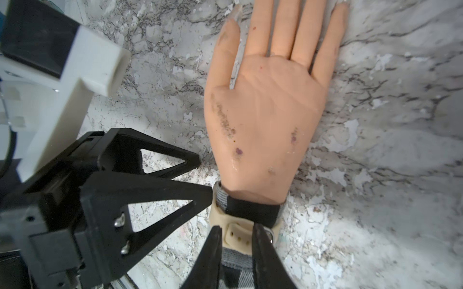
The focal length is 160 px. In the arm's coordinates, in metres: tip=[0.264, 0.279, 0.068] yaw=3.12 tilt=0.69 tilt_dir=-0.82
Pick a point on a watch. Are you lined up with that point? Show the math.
Watch: pixel (238, 236)
Going straight down, the gripper lands at: (241, 228)
Gap right in the picture ≈ -0.001 m
Gap up in the picture ≈ -0.005 m
Picture right, in the arm's axes = (cos(yaw), sin(yaw)) = (cos(3.12), sin(3.12)) = (-1.000, 0.022)
Picture up, in the arm's axes = (-sin(yaw), cos(yaw)) = (-0.022, -1.000)
Move = gap right × picture right + gap up × picture up = -0.001 × (-1.000, 0.022) + (-0.005) × (-0.022, -1.000) = (0.001, 0.005) m
New position = tip + move = (0.264, 0.279) + (0.001, 0.005) = (0.265, 0.284) m
Distance to move = √(0.001² + 0.005²) = 0.005 m
Lined up (within 0.02 m)? 0.005 < 0.02, so yes
